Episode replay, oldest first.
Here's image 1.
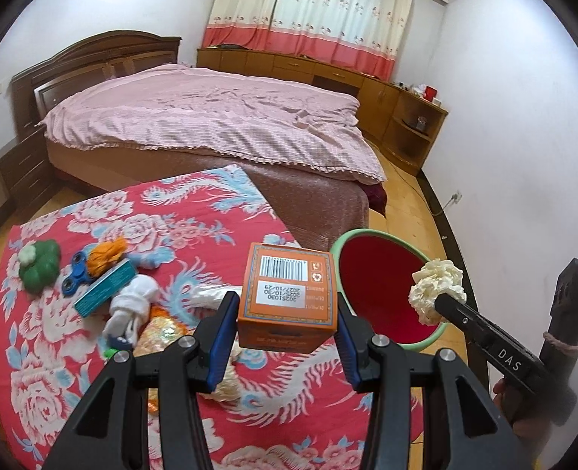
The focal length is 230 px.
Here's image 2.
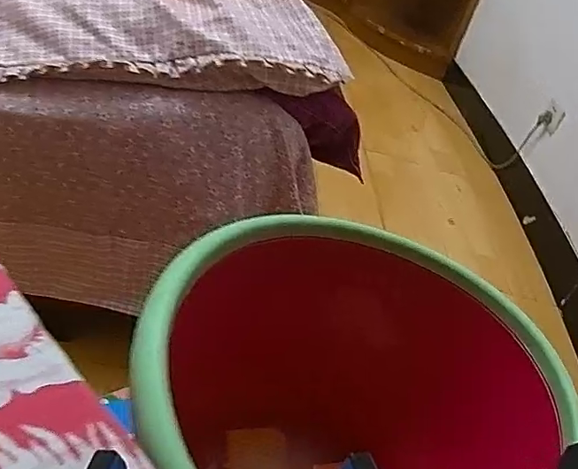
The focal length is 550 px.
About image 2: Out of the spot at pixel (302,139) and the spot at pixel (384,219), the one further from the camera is the spot at pixel (384,219).
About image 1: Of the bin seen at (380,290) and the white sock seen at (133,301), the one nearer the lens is the white sock.
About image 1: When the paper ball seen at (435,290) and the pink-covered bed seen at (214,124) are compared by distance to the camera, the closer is the paper ball.
